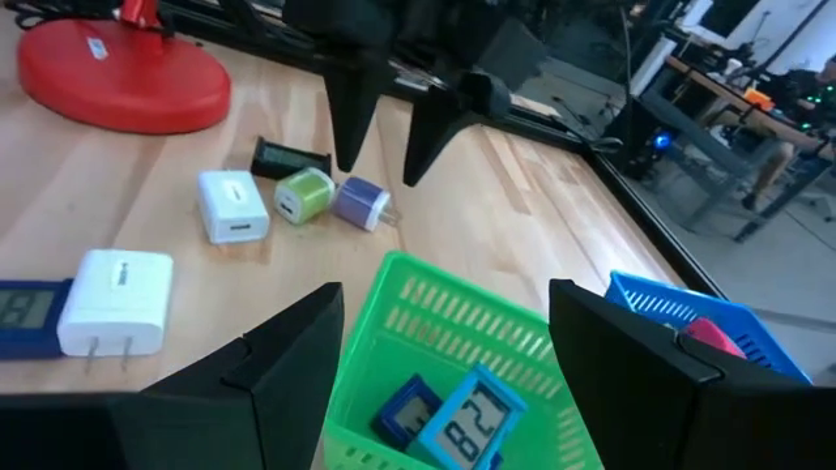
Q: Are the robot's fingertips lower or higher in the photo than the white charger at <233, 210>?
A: The robot's fingertips are lower in the photo.
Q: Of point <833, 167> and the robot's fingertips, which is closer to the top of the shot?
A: Point <833, 167> is closer to the top edge than the robot's fingertips.
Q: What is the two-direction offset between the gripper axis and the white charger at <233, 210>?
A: The gripper should go 0.126 metres left and 0.027 metres down.
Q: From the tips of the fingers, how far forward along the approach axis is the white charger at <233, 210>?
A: I'd say 0.159 metres.
